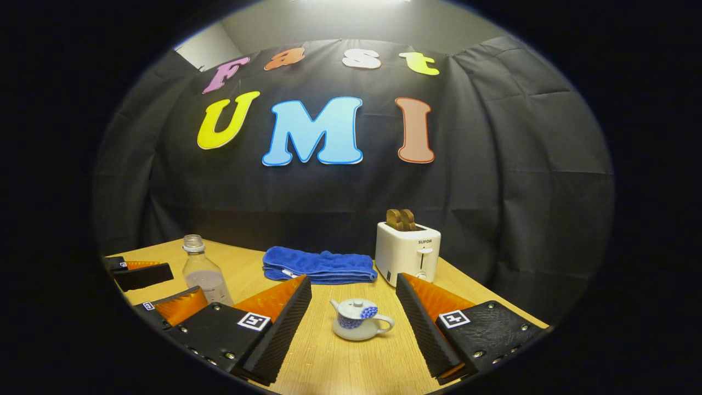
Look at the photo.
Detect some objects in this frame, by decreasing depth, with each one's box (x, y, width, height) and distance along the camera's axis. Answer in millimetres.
- brown letter I: [395, 98, 39, 65]; 585 mm
- blue letter M: [262, 97, 101, 69]; 547 mm
- blue towel: [263, 246, 114, 38]; 430 mm
- white toaster: [375, 222, 65, 64]; 355 mm
- small white teapot: [330, 298, 64, 43]; 190 mm

